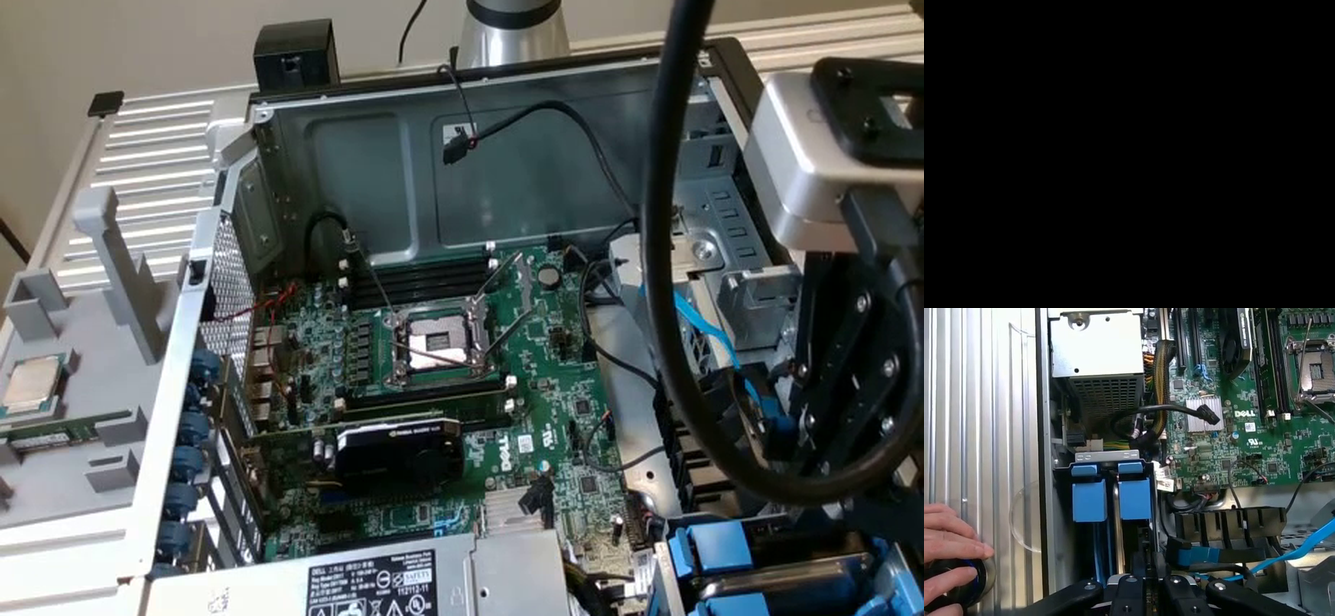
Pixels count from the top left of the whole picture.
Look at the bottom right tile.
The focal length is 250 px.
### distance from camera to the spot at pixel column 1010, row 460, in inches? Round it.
13 in

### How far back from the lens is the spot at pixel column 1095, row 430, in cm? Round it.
31 cm

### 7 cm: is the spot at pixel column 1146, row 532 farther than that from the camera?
Yes

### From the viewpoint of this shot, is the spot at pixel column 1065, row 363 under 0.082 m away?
No

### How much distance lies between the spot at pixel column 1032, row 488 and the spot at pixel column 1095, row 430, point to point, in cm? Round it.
12 cm

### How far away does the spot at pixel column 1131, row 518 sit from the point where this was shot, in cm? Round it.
17 cm

